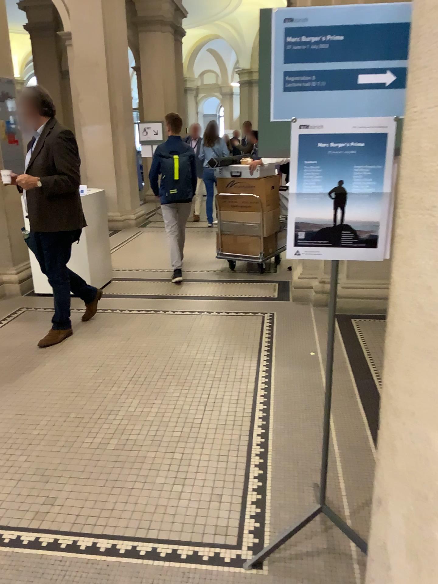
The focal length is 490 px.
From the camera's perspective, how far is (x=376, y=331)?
12.7 feet

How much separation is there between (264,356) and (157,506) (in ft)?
5.16

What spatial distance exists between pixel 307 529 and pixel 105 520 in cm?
82

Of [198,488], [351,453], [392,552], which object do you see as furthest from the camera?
[351,453]

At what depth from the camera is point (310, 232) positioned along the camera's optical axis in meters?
1.51

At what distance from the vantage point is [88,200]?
15.5 ft

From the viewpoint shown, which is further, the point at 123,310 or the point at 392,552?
the point at 123,310

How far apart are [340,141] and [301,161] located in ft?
0.41

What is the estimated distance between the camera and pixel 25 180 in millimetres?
3641

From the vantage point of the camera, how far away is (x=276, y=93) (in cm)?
141

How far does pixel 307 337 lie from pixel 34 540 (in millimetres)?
2400

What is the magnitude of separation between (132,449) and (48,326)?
6.69 ft

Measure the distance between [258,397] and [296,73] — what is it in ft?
6.43

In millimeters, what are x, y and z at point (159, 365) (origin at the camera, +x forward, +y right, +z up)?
(3322, -412, -511)

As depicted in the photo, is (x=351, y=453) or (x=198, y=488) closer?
(x=198, y=488)

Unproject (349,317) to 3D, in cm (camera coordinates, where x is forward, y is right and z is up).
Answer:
(409, 109, -23)

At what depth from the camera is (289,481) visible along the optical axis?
2178 millimetres

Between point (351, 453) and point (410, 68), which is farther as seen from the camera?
point (351, 453)

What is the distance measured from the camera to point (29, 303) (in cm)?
474

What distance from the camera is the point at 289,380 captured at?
10.0ft

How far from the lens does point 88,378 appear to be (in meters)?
3.14

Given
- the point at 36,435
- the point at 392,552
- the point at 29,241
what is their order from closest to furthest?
the point at 392,552, the point at 36,435, the point at 29,241

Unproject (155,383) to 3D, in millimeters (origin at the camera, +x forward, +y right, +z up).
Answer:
(3074, -410, -589)
